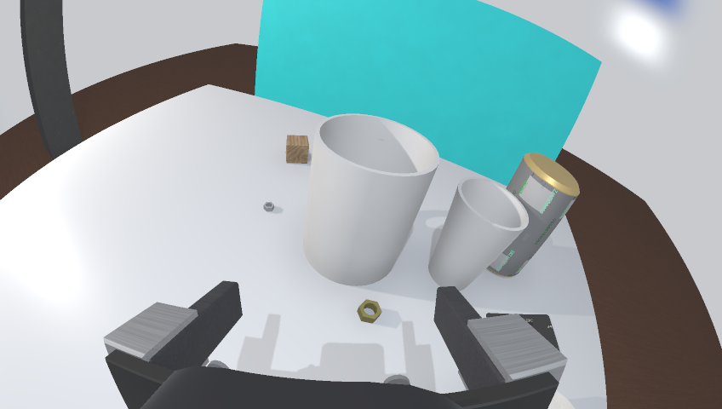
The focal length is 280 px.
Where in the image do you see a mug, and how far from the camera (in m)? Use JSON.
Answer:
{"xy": [363, 198], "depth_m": 0.170}

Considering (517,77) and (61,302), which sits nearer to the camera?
(61,302)

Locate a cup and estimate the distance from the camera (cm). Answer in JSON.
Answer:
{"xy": [474, 233], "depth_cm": 19.2}

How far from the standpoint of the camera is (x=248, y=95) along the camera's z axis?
0.508 metres

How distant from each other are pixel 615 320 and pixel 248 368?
6.905ft

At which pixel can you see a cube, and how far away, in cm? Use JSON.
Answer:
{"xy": [297, 149], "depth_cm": 33.8}

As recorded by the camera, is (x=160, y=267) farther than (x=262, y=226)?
No

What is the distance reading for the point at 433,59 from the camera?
528 mm

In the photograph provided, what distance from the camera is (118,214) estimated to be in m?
0.218

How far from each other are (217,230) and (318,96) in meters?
0.528

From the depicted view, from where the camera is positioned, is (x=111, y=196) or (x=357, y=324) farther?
(x=111, y=196)

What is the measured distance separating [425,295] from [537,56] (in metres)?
0.532

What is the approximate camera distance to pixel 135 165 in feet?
0.919

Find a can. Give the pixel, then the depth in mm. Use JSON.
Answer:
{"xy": [542, 206], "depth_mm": 208}

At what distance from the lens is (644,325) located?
1.144 metres

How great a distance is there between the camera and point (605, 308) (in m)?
1.235

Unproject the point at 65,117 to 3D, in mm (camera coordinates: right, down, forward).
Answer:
(-2248, -663, 1174)

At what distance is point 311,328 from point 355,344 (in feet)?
0.114

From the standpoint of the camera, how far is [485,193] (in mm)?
234

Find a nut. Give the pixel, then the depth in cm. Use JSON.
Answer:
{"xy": [372, 307], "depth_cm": 21.2}

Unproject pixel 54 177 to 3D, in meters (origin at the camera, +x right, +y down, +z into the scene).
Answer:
(-0.433, -0.038, 0.220)

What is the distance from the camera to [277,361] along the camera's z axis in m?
0.165
